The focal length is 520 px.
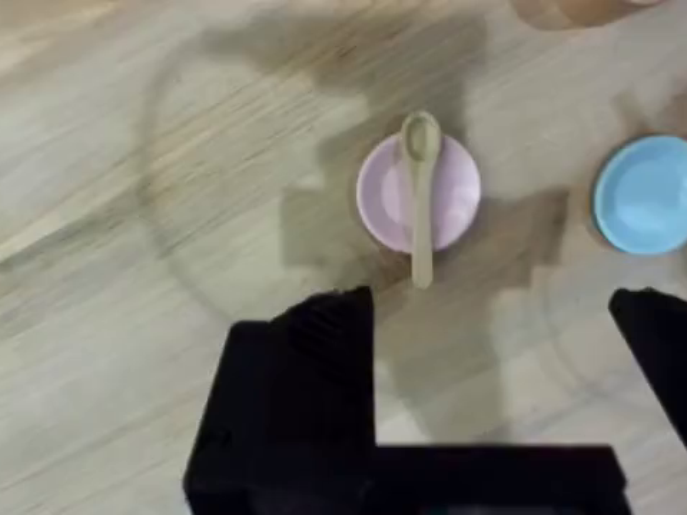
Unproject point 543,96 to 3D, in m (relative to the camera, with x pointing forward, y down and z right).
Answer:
(0.325, -0.102, 0.127)

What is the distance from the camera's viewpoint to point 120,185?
0.34 meters

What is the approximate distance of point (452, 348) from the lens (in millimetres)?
368

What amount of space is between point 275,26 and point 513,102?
153 mm

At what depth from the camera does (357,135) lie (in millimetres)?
330

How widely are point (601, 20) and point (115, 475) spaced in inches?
17.70

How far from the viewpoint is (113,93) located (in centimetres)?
32.2

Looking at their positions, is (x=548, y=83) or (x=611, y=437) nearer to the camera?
(x=548, y=83)

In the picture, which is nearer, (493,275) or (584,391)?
(493,275)

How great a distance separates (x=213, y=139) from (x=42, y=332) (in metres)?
0.18

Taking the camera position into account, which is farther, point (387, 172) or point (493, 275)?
point (493, 275)

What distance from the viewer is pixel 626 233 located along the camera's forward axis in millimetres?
341

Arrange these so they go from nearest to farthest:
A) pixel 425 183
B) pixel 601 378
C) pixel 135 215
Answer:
pixel 425 183 < pixel 135 215 < pixel 601 378

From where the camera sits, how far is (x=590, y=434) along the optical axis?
15.22 inches

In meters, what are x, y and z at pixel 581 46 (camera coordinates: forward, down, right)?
(0.317, -0.131, 0.148)

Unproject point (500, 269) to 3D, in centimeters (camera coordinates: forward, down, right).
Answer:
(35.4, 0.8, 10.8)

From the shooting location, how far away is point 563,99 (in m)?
0.33

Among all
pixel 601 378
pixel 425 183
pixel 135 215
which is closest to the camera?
pixel 425 183

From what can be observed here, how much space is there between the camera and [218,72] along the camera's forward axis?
1.048ft

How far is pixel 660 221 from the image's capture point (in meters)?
0.34

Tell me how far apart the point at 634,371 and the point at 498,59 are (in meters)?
0.25

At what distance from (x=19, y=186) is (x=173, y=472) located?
0.22 m

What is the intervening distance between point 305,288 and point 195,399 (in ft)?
0.37
